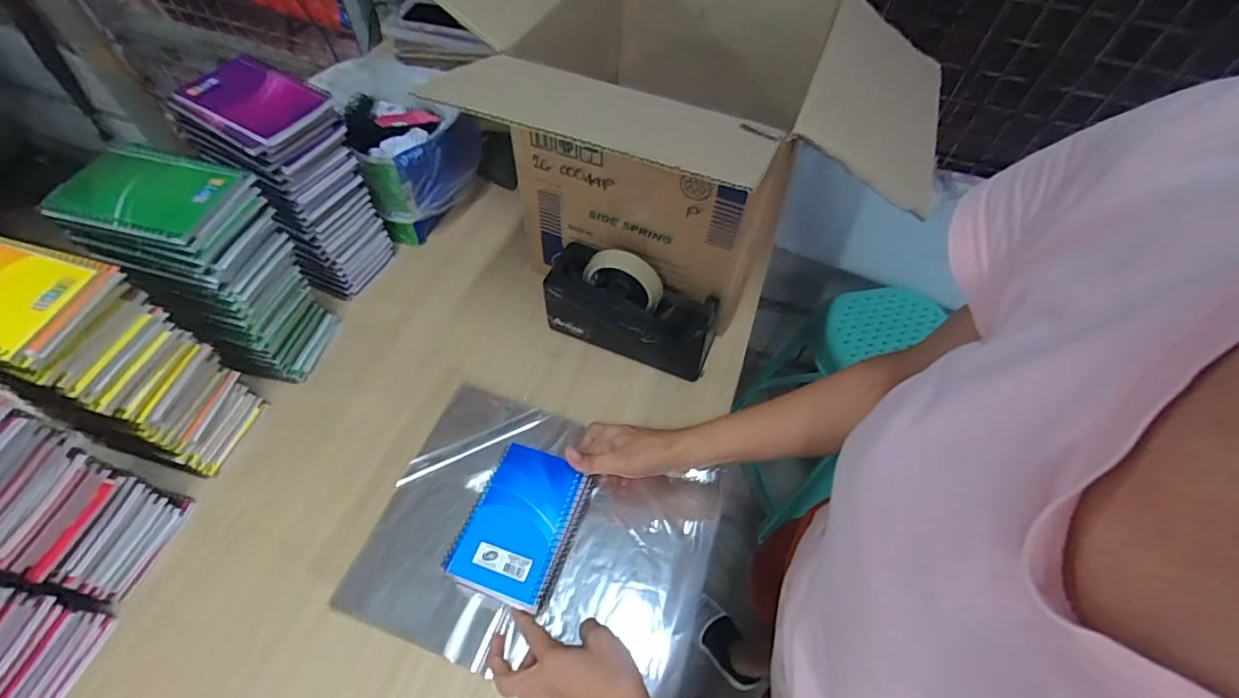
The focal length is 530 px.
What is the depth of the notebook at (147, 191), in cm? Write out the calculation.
Edge pixels: (41, 210), (254, 177)
True span: about 18.6 cm
Span in the image = sqrt((254 - 41)^2 + (210 - 177)^2) = 216 px
Distance = focal length * true span / span in the image = 530 * 18.6 / 216 = 45.6 cm
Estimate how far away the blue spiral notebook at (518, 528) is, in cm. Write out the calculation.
Edge pixels: (555, 455), (490, 597)
True span: about 14.5 cm
Span in the image = sqrt((555 - 490)^2 + (597 - 455)^2) = 156 px
Distance = focal length * true span / span in the image = 530 * 14.5 / 156 = 49.3 cm
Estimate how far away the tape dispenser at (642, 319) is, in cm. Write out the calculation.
Edge pixels: (545, 276), (713, 340)
True span: about 21.0 cm
Span in the image = sqrt((713 - 545)^2 + (340 - 276)^2) = 180 px
Distance = focal length * true span / span in the image = 530 * 21.0 / 180 = 61.8 cm
